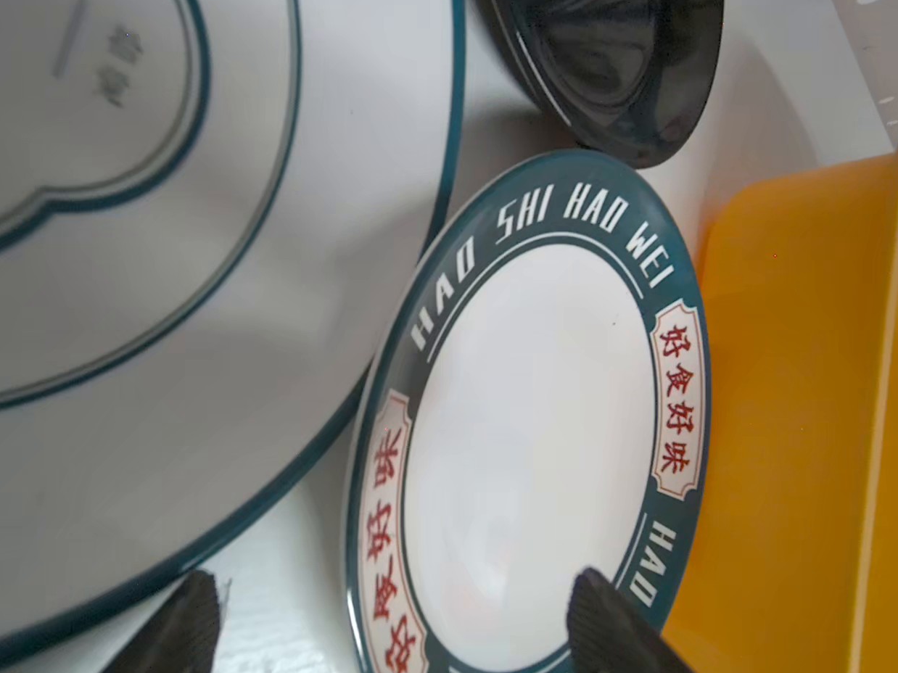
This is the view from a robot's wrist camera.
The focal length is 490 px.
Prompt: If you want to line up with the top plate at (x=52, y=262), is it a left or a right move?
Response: left

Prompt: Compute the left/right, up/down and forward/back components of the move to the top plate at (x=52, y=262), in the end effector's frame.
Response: left by 0.059 m, up by 0.057 m, forward by 0.017 m

